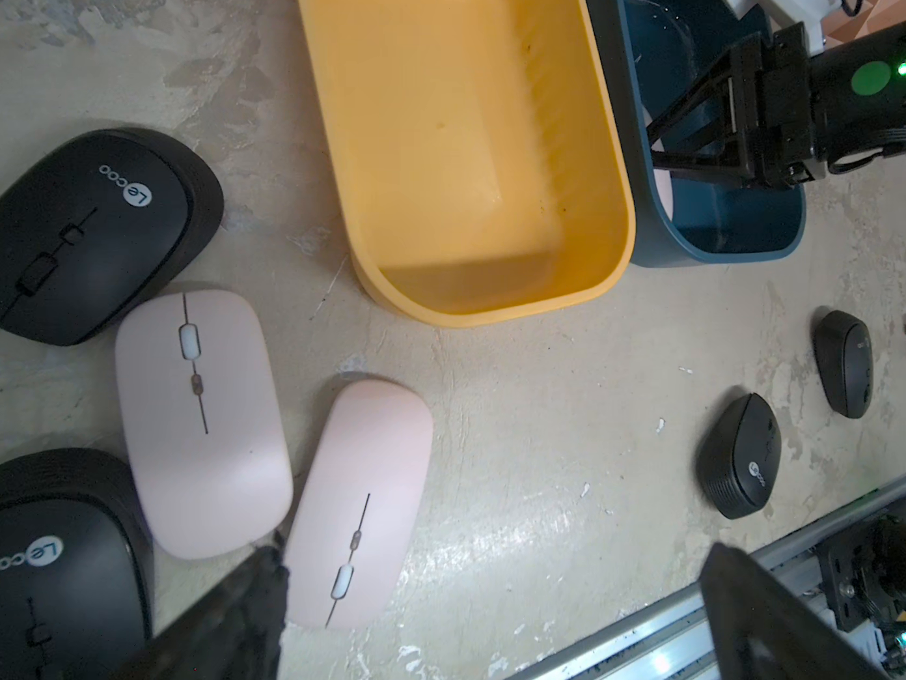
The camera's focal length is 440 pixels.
Operator: The pale pink oval plastic mouse at (349, 539): how wide? [cm]
Robot: About 5.5 cm
Operator: What is the depth value of the pale pink oval plastic mouse at (349, 539)? [cm]
Robot: About 20.9 cm
Operator: Can you estimate how far the pale pink oval plastic mouse at (349, 539) is from the yellow bin at (470, 127)? [cm]
Robot: About 23.3 cm
